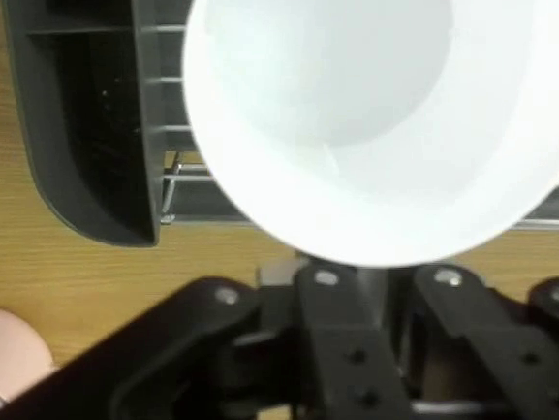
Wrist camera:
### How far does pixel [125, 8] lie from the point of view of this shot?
30.7 centimeters.

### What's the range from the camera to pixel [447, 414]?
10.1 centimeters.

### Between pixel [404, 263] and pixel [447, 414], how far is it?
4.3 centimeters.

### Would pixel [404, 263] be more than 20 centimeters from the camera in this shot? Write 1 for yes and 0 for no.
0

